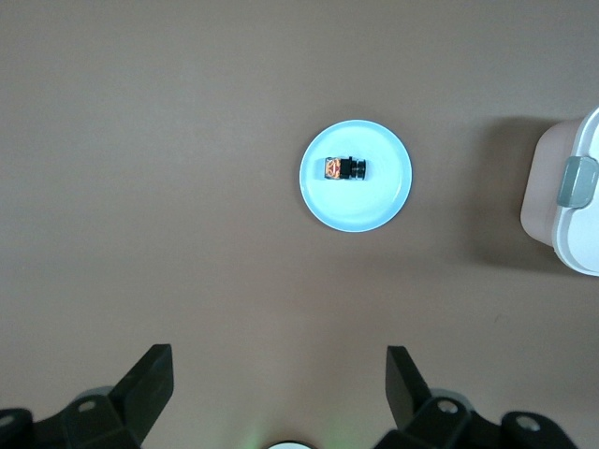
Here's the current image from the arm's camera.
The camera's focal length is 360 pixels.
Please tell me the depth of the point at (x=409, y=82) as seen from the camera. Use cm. 59.2 centimetres
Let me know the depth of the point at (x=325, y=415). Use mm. 708 millimetres
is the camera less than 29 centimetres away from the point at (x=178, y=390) no
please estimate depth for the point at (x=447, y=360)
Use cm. 67.7 centimetres
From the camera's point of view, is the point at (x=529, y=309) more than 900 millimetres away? no
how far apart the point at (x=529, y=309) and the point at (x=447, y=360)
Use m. 0.174 metres
